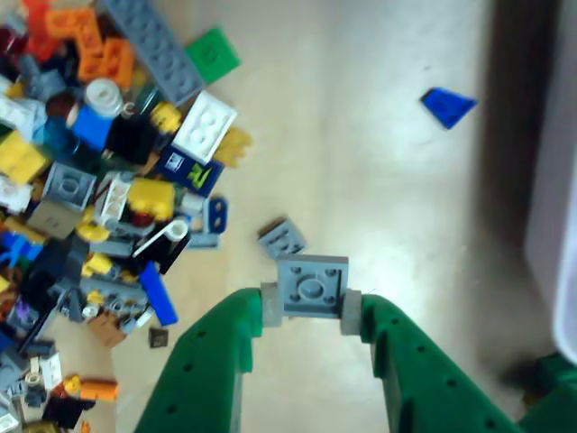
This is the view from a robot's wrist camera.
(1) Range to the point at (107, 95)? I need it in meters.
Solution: Estimated at 0.129 m.
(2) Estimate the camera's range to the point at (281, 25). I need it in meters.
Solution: Estimated at 0.142 m.
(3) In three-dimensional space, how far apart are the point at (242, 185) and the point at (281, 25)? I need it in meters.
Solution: Estimated: 0.075 m.
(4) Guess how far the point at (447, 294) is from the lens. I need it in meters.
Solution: About 0.178 m from the camera.
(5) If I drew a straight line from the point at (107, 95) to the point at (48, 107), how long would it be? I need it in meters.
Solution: Just about 0.026 m.
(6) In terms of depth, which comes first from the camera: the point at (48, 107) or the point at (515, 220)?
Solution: Looks like the point at (48, 107).
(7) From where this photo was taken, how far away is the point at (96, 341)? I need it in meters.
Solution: It's about 0.177 m away.
